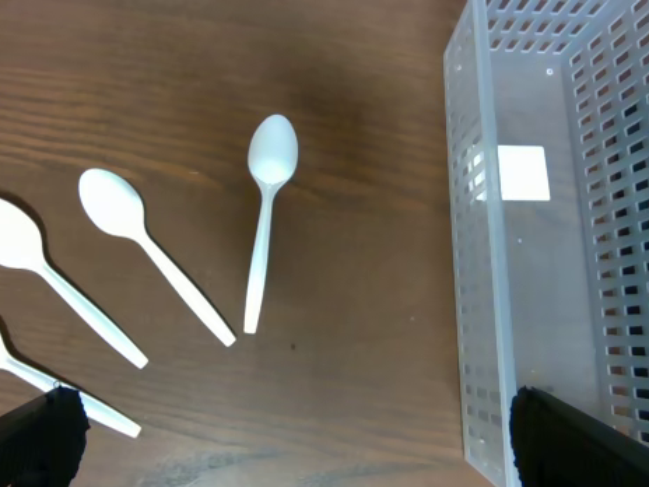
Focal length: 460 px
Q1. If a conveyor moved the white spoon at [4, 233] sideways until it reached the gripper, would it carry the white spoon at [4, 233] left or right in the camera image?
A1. right

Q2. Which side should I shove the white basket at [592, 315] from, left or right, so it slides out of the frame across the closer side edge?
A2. left

